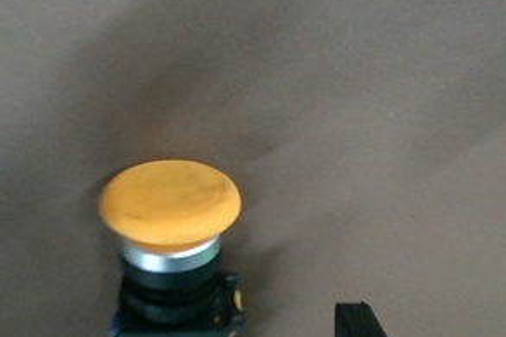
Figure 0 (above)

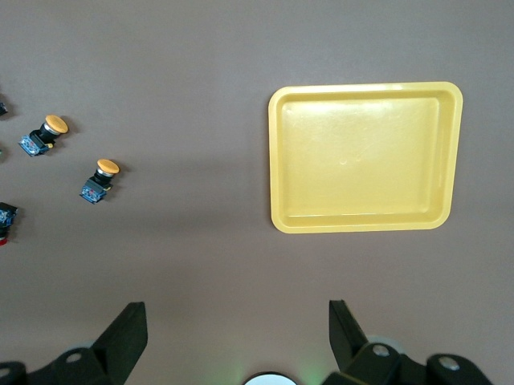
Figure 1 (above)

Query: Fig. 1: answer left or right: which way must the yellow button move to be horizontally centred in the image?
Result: right
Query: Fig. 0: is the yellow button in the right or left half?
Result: left
